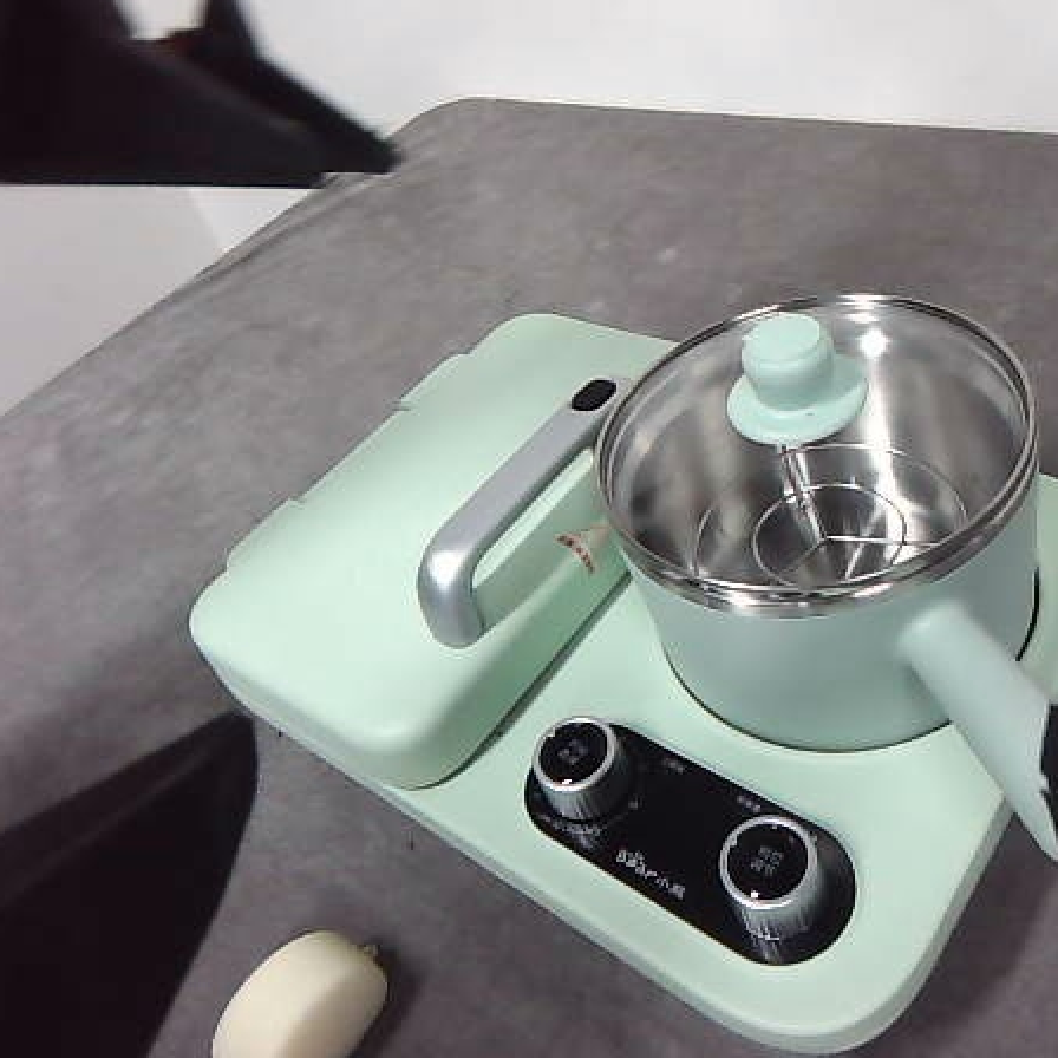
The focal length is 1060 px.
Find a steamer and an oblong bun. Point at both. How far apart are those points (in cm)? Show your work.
Steamer: at (818, 636), depth: about 34.1 cm
Oblong bun: at (301, 1000), depth: about 39.1 cm
Offset in the image plane: about 22.9 cm
Depth offset = 39.1 - 34.1 = 5.0 cm
Total distance = sqrt(offset in the image plane^2 + depth offset^2) = sqrt(22.9^2 + 5.0^2) = 23.4 cm
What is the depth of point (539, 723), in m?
0.43
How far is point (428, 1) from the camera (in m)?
1.01
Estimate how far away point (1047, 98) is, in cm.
73.5
